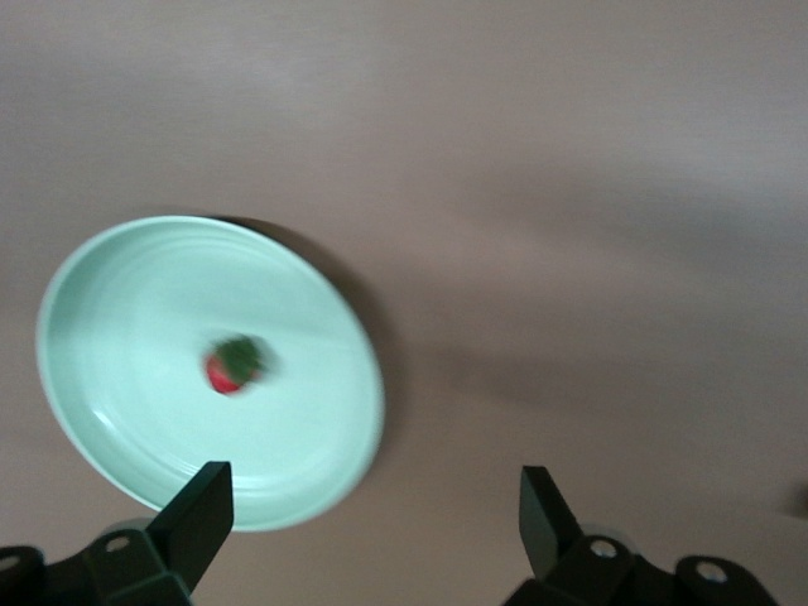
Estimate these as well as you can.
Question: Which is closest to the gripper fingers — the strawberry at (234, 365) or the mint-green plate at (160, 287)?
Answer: strawberry

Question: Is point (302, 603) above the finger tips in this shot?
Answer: no

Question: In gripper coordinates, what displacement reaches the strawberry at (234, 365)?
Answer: 0.087 m to the left; 0.021 m up; 0.111 m forward

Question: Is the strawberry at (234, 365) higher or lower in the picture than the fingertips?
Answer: higher

